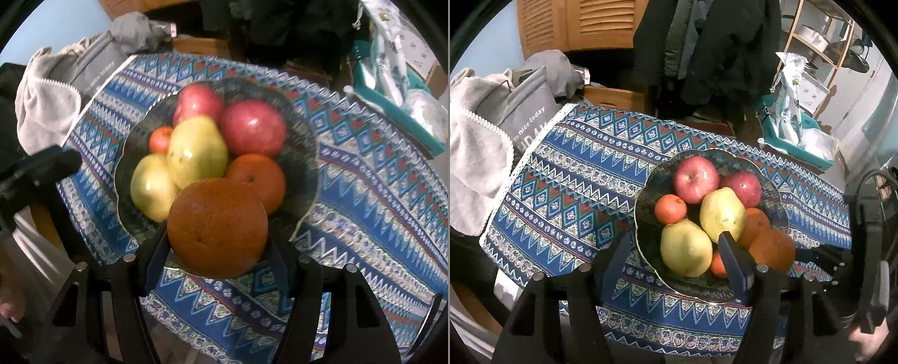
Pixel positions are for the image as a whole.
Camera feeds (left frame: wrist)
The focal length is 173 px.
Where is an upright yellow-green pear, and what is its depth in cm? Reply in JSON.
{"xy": [195, 151], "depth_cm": 14.5}
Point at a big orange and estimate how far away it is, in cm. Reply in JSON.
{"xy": [217, 228], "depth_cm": 8.4}
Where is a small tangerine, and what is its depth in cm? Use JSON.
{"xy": [161, 138], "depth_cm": 21.0}
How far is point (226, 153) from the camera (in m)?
0.160
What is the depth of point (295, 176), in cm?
16.3
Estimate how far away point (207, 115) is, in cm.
18.2
